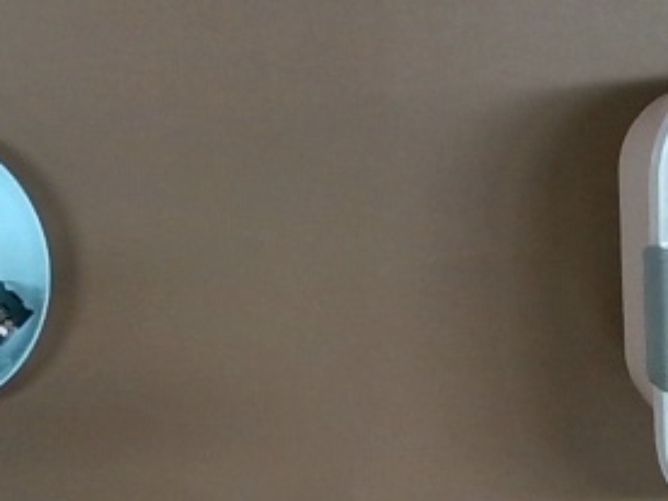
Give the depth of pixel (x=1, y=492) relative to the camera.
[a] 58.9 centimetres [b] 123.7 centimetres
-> a
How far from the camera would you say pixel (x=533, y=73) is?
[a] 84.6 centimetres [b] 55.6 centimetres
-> b
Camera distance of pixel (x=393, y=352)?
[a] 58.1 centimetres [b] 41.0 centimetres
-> a
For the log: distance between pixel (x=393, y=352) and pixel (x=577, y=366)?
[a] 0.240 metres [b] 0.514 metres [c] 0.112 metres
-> c
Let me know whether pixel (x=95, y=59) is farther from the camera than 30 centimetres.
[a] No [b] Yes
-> b
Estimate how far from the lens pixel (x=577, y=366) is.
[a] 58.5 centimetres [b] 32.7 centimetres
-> a
